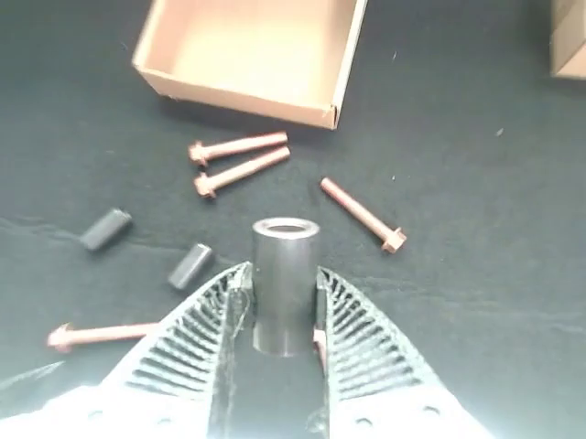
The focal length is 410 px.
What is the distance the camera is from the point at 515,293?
0.293 metres

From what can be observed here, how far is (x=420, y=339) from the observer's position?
0.954 feet

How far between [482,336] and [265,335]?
8.49 inches

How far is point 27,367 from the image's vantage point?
305 mm

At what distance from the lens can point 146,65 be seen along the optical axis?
30.1cm

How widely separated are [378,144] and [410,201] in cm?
5.1

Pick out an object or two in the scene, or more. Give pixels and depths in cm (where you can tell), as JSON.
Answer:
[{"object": "dark sleeve", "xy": [285, 284], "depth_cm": 12.2}, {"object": "cardboard box", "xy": [341, 69]}, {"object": "single bolt", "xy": [362, 215], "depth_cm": 30.0}]

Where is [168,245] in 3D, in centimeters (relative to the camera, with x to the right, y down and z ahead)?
(-10.3, 2.0, 31.5)

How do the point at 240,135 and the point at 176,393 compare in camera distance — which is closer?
the point at 176,393

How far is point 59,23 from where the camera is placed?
357 millimetres

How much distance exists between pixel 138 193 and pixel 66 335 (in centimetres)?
11.4

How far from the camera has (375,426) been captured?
3.00 inches

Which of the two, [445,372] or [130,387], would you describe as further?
[445,372]

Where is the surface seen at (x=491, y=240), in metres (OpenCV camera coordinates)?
(0.136, 0.015, 0.300)

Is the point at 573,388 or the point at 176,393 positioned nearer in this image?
the point at 176,393

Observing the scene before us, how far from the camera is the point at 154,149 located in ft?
1.084

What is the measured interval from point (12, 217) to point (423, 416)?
14.17 inches

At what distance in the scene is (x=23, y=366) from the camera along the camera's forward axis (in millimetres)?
306
